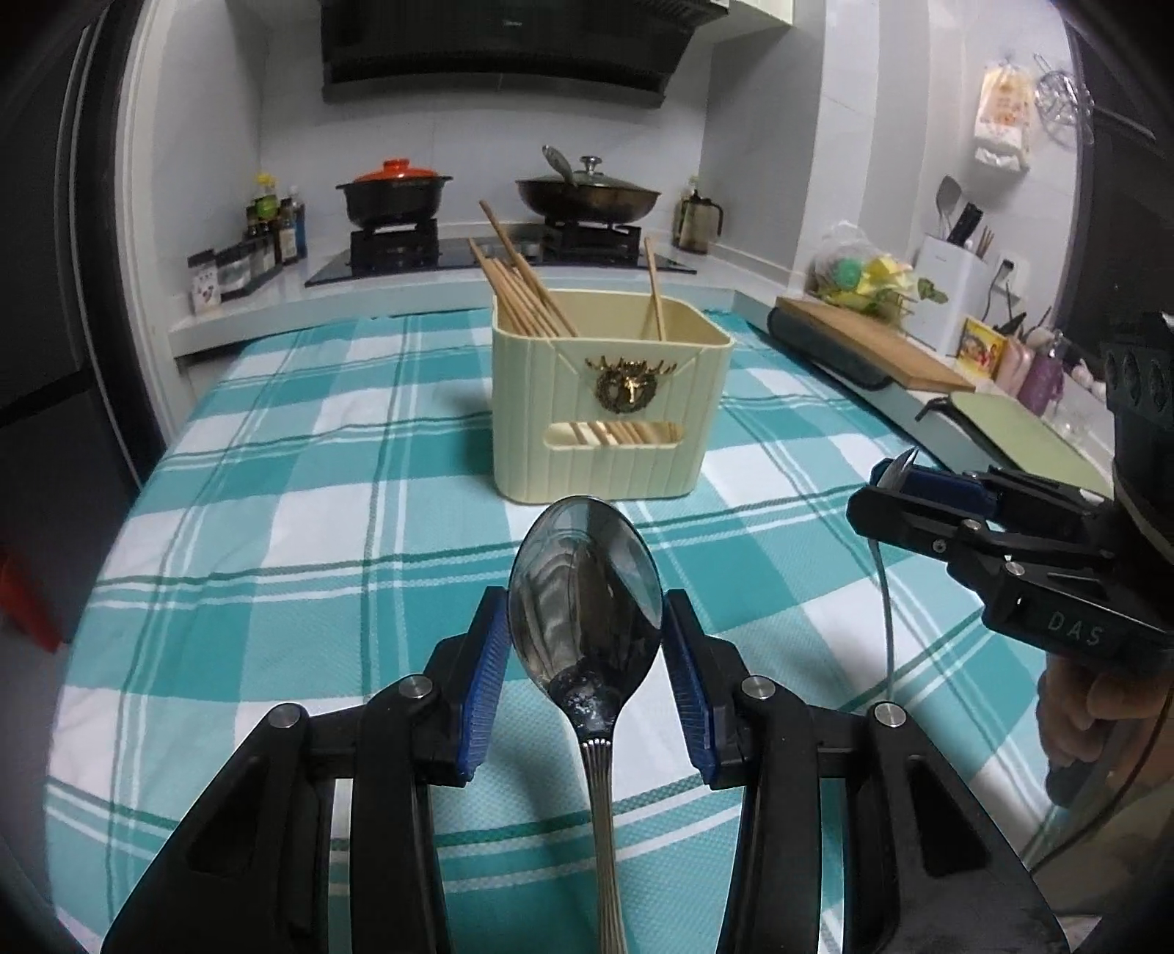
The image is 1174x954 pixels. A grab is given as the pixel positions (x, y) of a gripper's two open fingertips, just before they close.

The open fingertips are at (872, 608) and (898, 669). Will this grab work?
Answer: Yes

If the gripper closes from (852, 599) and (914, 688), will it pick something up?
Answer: Yes

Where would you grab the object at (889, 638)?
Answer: [[867, 611], [903, 675]]

